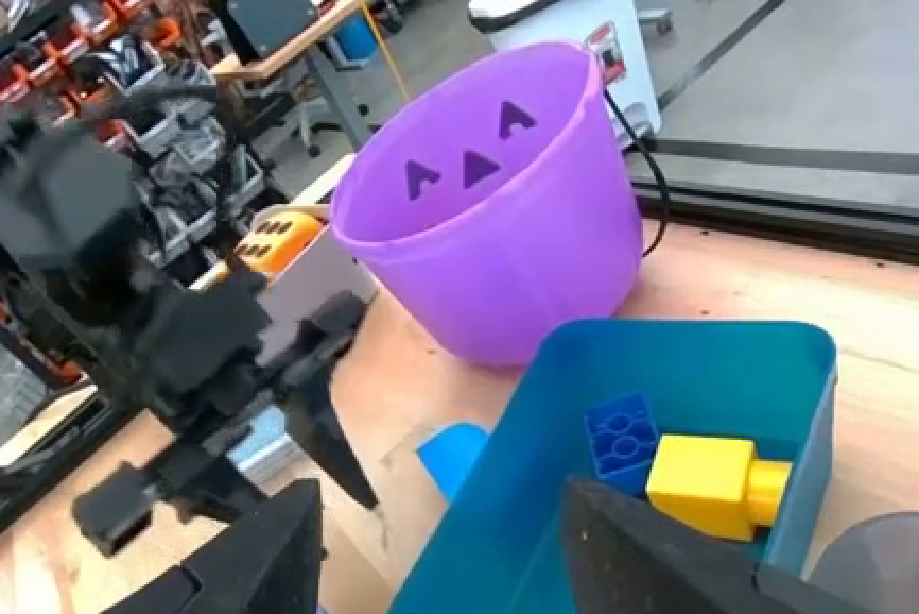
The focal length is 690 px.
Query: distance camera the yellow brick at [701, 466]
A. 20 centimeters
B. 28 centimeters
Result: B
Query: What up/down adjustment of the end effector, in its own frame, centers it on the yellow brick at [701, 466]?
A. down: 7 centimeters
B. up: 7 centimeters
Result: A
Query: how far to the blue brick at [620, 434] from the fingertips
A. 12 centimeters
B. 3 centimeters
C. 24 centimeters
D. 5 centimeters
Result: C
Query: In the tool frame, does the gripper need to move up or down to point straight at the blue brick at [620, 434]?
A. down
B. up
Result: A
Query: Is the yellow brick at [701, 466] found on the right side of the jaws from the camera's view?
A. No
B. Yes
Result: B
